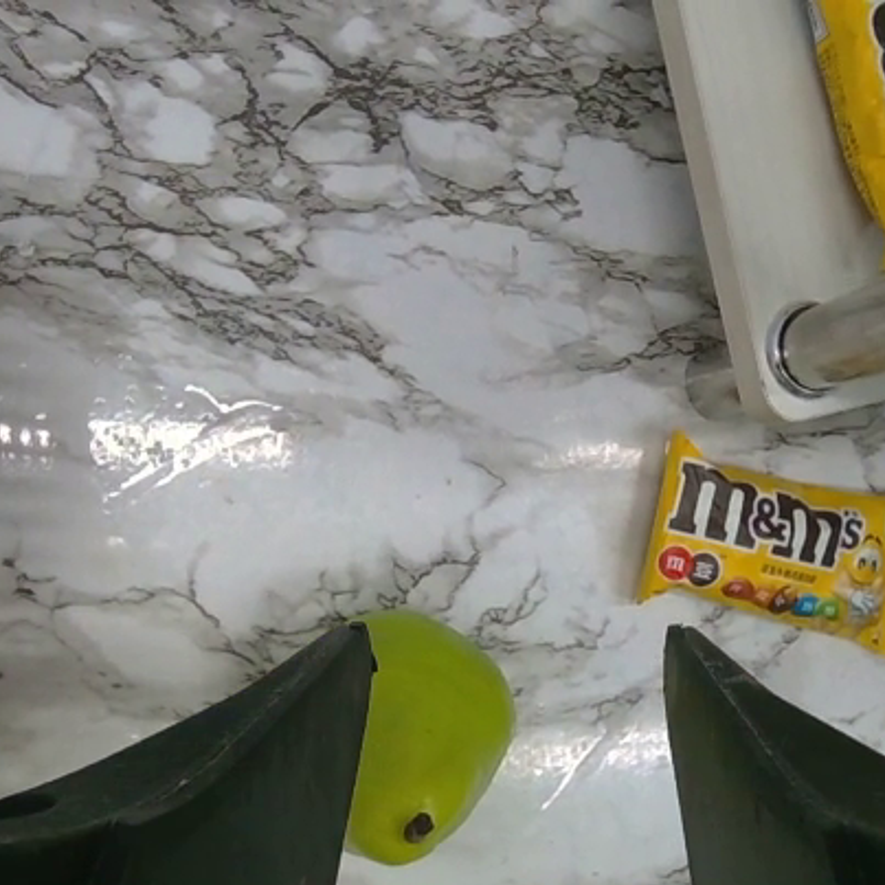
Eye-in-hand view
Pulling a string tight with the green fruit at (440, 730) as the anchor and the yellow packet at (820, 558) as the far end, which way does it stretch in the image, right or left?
right
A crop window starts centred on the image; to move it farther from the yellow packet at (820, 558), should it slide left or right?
left
